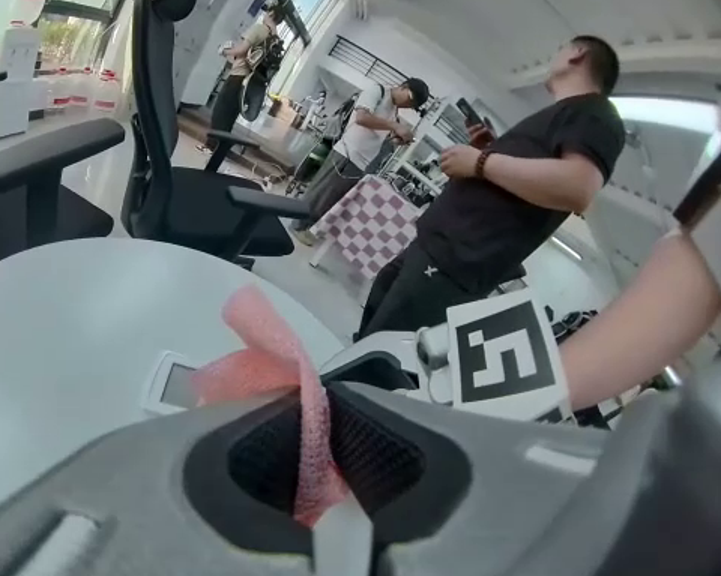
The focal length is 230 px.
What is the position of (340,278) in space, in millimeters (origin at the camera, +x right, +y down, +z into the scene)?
(-157, -77, 1772)

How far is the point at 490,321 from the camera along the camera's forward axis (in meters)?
0.14

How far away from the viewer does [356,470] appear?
82mm

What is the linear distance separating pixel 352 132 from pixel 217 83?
9.872 ft

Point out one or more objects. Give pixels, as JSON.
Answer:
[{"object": "pink cloth", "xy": [275, 360]}]

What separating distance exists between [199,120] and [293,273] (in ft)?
9.20

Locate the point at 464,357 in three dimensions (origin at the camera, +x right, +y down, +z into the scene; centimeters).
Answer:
(6.6, 4.4, 13.7)

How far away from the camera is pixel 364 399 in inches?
3.52

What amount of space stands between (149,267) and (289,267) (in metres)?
1.33

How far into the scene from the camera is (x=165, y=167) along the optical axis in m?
0.37

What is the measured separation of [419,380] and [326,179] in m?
1.69

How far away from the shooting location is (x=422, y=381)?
0.17 meters

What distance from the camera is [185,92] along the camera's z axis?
1.87 metres

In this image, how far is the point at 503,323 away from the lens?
12.9 centimetres

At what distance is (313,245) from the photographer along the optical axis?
1.84 meters

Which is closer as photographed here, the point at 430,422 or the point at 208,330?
the point at 430,422

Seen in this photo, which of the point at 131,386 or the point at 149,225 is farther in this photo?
the point at 149,225

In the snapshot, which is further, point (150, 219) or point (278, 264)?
point (278, 264)
